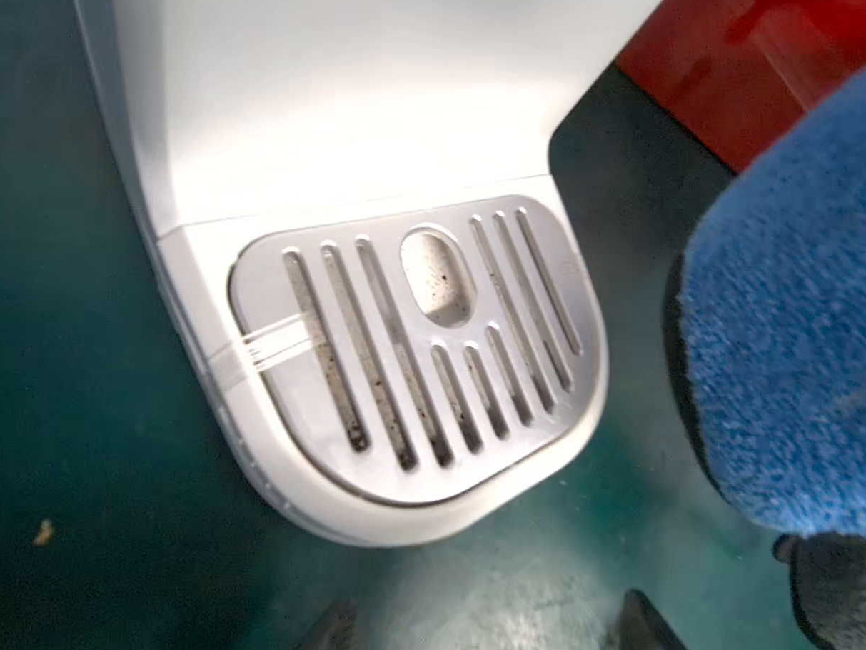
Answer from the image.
the white machine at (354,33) vs the drip tray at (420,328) gripper proximity: The drip tray.
